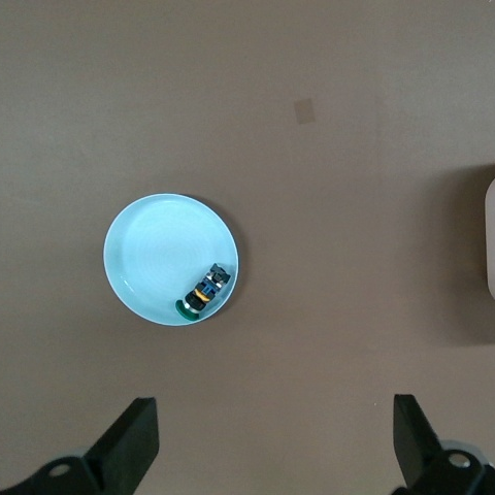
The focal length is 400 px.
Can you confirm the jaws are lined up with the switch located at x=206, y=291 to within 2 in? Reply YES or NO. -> NO
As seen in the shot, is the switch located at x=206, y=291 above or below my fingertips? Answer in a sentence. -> The switch located at x=206, y=291 appears above the fingertips in the shot.
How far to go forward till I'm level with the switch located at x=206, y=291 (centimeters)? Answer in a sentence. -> The switch located at x=206, y=291 lies ahead of the gripper tips, along the gripper axis, by 36.8 cm.
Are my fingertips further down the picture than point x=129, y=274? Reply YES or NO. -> YES.
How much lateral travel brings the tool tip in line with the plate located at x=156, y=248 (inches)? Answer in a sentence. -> Measured sideways from the fingers, the position of the plate located at x=156, y=248 is 7.8 in left.
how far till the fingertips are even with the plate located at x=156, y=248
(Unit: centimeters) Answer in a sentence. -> In the gripper's forward direction, the gap from the tips to the plate located at x=156, y=248 measures 40.1 cm.
